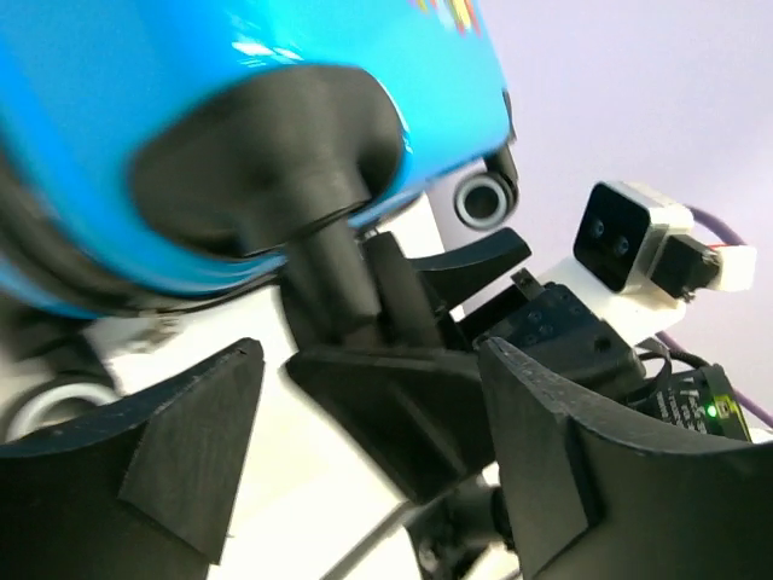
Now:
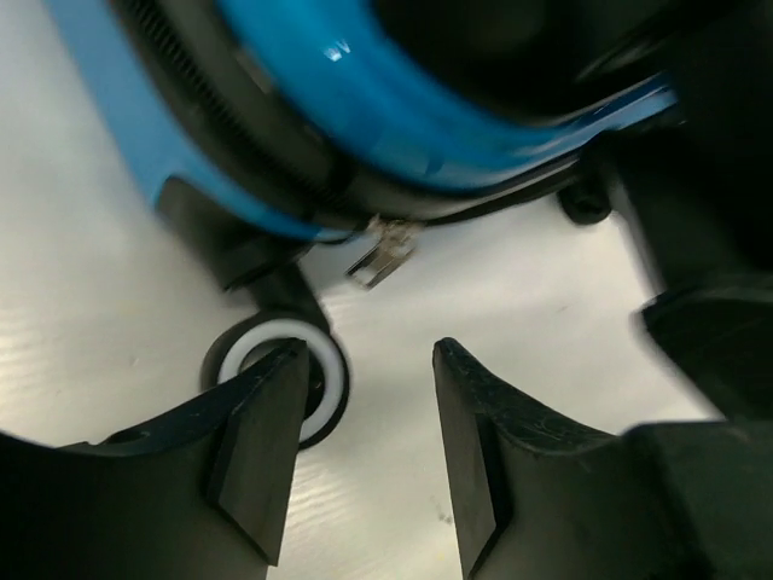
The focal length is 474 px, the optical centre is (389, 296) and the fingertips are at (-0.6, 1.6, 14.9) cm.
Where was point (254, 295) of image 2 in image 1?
[49, 363]
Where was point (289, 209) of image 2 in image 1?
[73, 301]
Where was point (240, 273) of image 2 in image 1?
[35, 346]
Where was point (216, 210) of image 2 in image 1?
[11, 301]
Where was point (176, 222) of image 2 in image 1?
out of view
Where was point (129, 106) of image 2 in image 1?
out of view
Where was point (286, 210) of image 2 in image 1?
[71, 301]
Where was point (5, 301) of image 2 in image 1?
out of view
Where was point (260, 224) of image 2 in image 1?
[50, 310]
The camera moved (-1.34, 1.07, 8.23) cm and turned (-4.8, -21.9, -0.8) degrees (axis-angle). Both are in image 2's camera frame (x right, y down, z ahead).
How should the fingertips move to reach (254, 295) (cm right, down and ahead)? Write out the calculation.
Same point in image 1: (49, 363)
Lens distortion: small, but the parallax is too slight for a reliable depth
Depth by eye ≈ 20.5 cm
Right of the camera = (x − centre x) × depth ÷ focal length = (254 − 389) × 20.5 ÷ 474 = -5.8 cm
Down from the camera = (y − centre y) × depth ÷ focal length = (295 − 296) × 20.5 ÷ 474 = 0.0 cm
From the fingertips = (right, down, depth) − fingertips = (-5.8, 0.0, 20.5) − (-0.6, 1.6, 14.9) = (-5.2, -1.6, 5.6) cm
Would the fingertips close on that exact spot? no
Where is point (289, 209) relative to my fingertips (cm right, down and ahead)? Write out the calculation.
Same point in image 1: (73, 301)
Lens distortion: small
Corrected for the turn = (73, 301) rotated by (4.8, 21.9, 0.8) degrees = (290, 260)
Parallax in y = 260 − 209 = 51 px
Pixels from centre = 260 − 296 = -36 px
Depth = (focal length × move down − pixels from centre × move ahead) ÷ parallax = (474 × 1.07 − (-36) × 8.23) ÷ 51 = (507.18 − (-296.28)) ÷ 51 = 803.46 ÷ 51 = 15.8 cm
Right of the camera = (x − centre x) × depth ÷ focal length = (289 − 389) × 15.8 ÷ 474 = -3.3 cm
Down from the camera = (y − centre y) × depth ÷ focal length = (209 − 296) × 15.8 ÷ 474 = -2.9 cm
From the fingertips = (right, down, depth) − fingertips = (-3.3, -2.9, 15.8) − (-0.6, 1.6, 14.9) = (-2.7, -4.5, 0.9) cm
Would the fingertips close on that exact spot? no
